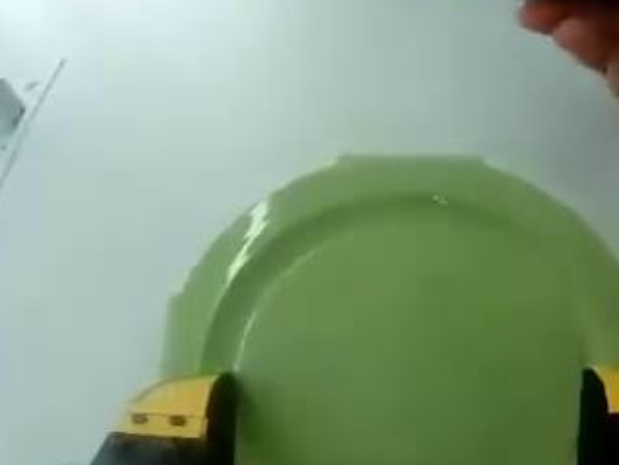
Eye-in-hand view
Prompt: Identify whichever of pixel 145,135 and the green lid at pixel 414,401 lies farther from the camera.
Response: pixel 145,135

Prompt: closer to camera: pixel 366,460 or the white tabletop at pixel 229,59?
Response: pixel 366,460

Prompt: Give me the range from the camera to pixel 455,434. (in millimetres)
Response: roughly 106 mm

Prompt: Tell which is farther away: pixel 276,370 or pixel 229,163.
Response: pixel 229,163

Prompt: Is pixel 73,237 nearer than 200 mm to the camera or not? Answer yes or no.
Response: no

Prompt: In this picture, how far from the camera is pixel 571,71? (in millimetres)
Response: roughly 233 mm

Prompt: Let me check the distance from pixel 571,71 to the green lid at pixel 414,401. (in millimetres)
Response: roughly 255 mm

